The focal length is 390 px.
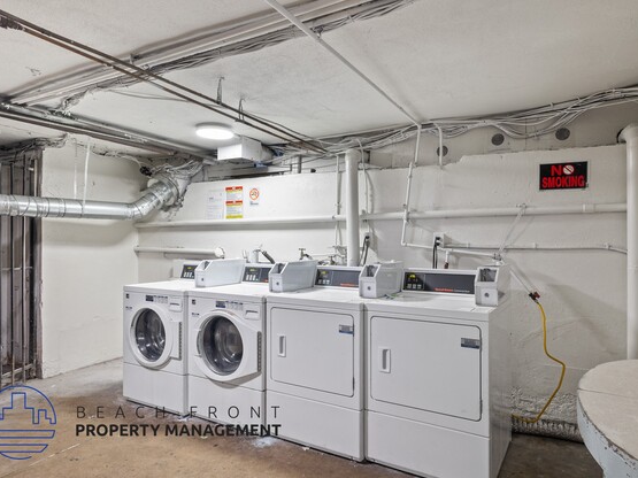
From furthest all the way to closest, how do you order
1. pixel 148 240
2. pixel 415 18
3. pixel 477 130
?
pixel 148 240, pixel 477 130, pixel 415 18

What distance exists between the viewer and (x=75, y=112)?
313 cm

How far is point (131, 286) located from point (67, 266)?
4.23 ft

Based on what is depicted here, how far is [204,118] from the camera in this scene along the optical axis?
10.8 ft

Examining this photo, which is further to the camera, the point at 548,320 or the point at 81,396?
the point at 81,396

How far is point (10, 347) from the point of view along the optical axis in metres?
4.05

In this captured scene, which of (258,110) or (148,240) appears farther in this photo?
(148,240)

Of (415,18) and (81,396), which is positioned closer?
(415,18)

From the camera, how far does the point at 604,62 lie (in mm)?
2183

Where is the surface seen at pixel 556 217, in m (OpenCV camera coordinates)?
(1.73, -0.15, 2.82)

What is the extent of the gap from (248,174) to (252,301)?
2.03 metres

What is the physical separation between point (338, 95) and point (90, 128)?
2.15m

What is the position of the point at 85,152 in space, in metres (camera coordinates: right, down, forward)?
(-2.51, -0.94, 4.32)

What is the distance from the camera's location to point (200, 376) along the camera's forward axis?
3066mm

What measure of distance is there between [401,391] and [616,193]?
6.52ft

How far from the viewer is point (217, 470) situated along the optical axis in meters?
2.42

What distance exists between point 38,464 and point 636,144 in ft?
14.0

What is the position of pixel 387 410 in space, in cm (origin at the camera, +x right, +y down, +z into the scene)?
(42, 104, 238)

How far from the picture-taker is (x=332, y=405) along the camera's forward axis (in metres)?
2.53

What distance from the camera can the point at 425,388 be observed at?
7.41 ft

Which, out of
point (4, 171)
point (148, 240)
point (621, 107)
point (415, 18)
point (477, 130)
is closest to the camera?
point (415, 18)

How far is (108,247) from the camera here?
15.2 ft

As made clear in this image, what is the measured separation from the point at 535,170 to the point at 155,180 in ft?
13.1
